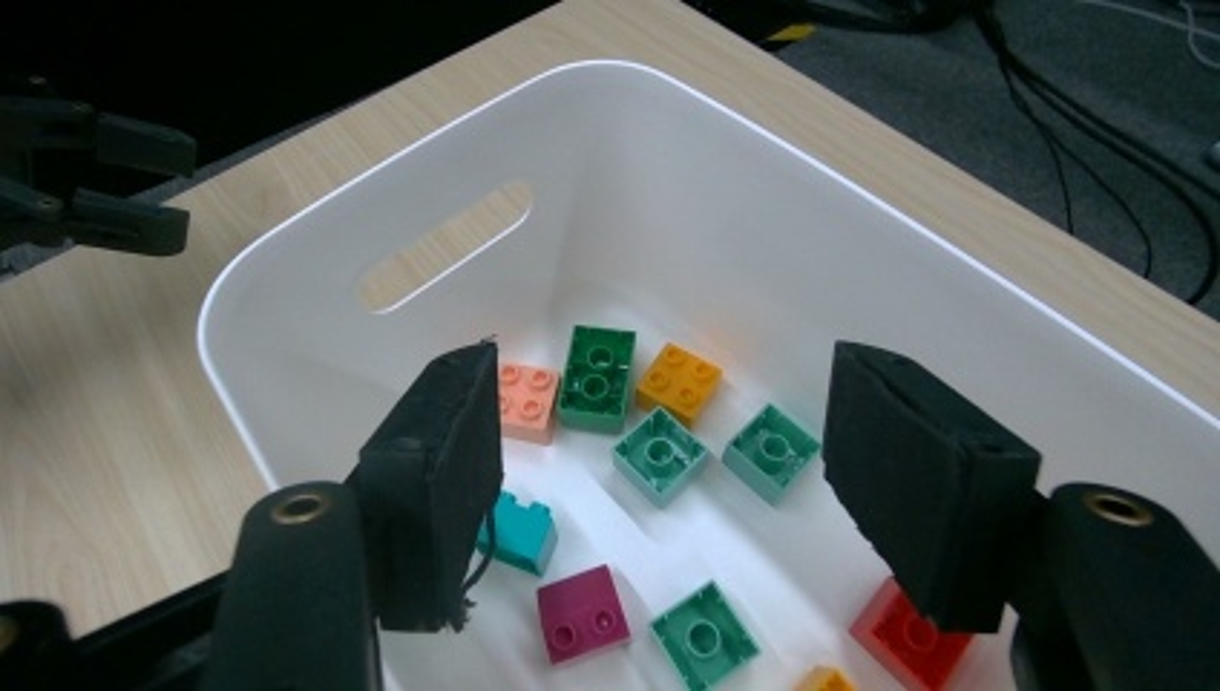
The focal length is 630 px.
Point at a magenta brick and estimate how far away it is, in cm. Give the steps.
Pixel: (582, 620)
Edges: (542, 627), (618, 602)
Size in pixels = sqrt((618 - 542)^2 + (627 - 602)^2) = 80 px
Physical size ≈ 3.2 cm
Distance from the camera = focal length * physical size / size in pixels = 630 * 3.2 / 80 = 25.2 cm
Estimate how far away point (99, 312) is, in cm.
36.8
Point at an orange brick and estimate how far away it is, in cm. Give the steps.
Pixel: (527, 381)
Edges: (529, 367), (529, 441)
Size in pixels = 441 - 367 = 74 px
Physical size ≈ 3.6 cm
Distance from the camera = focal length * physical size / size in pixels = 630 * 3.6 / 74 = 30.6 cm
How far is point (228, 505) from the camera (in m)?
0.304
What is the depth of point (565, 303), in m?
0.332
